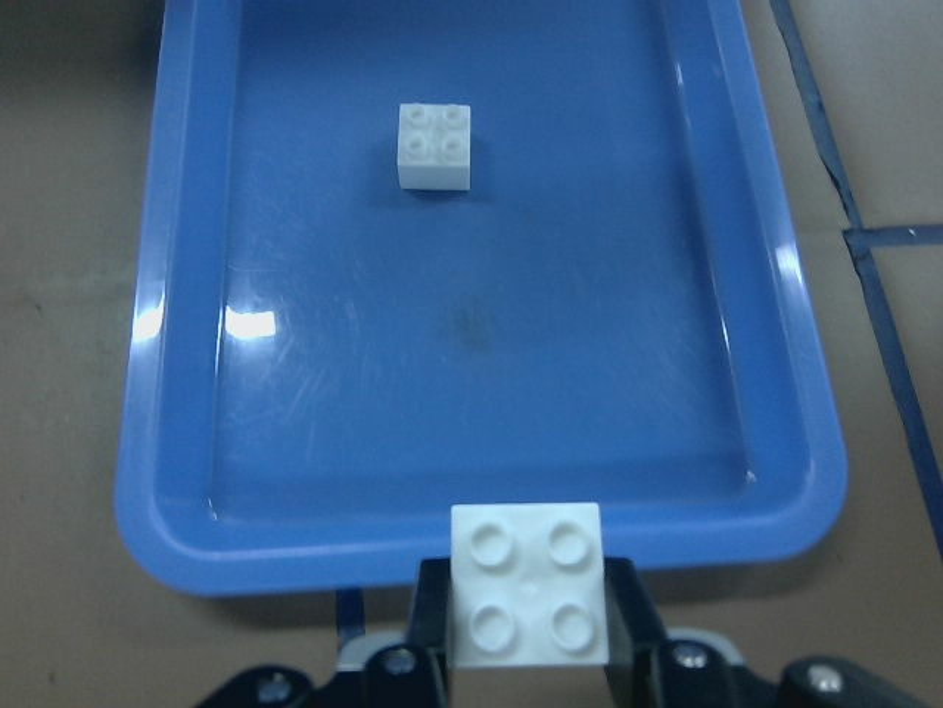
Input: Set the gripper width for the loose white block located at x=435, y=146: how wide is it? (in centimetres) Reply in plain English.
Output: About 3.1 cm.
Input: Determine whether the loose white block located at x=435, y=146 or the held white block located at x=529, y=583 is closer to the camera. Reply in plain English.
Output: It looks like the held white block is nearer.
